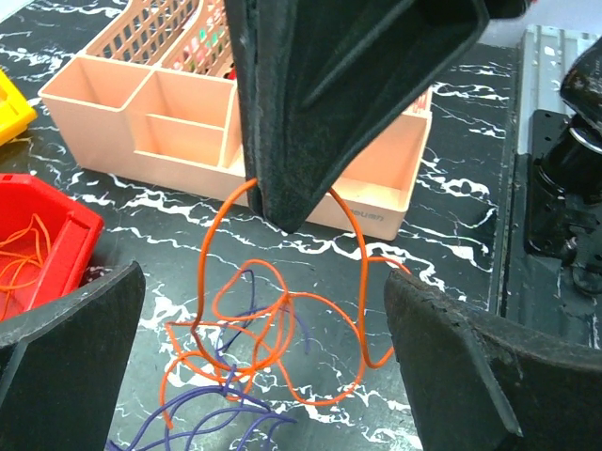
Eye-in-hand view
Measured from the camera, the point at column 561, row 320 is 33.4 cm away.
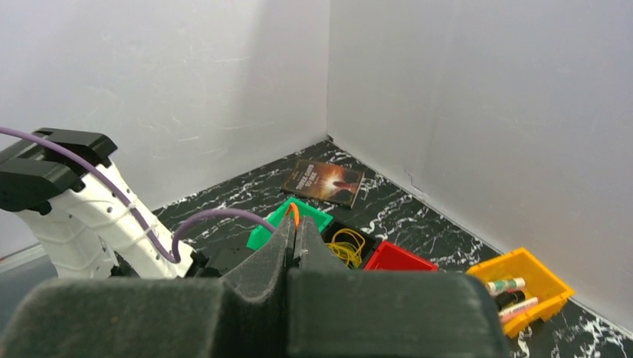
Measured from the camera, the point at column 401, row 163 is 96.4 cm away.
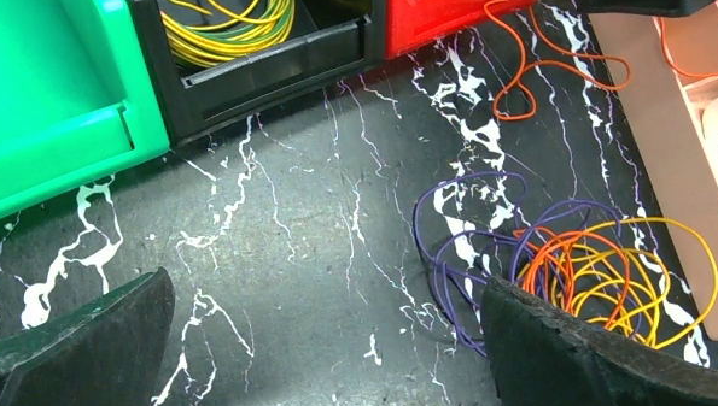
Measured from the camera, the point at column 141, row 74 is 20.3 cm away.
